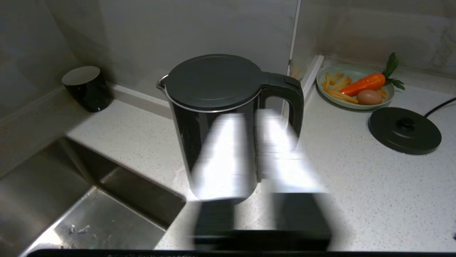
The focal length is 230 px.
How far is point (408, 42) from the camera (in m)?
0.598
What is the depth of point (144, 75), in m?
0.554
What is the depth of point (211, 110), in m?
0.269
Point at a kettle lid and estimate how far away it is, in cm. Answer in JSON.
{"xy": [212, 83], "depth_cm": 29.7}
